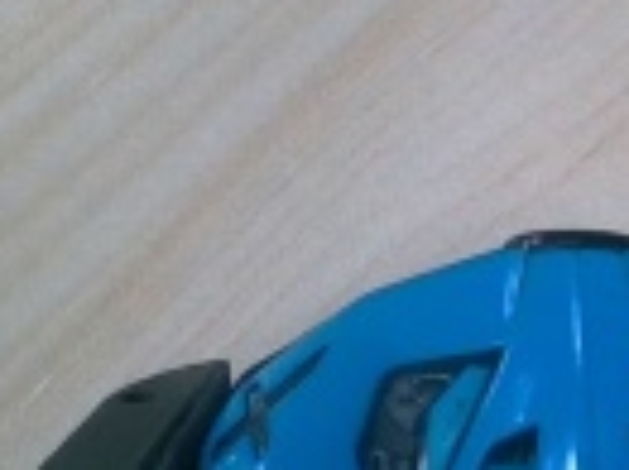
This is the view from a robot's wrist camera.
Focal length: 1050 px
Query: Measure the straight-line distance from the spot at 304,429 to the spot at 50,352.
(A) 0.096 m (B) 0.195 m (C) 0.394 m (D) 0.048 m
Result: (D) 0.048 m
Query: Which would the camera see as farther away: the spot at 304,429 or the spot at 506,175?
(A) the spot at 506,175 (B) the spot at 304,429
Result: (A) the spot at 506,175
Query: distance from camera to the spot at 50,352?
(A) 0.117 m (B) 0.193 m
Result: (A) 0.117 m
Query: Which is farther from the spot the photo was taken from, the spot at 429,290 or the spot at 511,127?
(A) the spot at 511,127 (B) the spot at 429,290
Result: (A) the spot at 511,127
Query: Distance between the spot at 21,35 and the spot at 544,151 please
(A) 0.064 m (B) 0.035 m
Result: (A) 0.064 m
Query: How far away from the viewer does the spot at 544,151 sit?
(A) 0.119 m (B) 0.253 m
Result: (A) 0.119 m
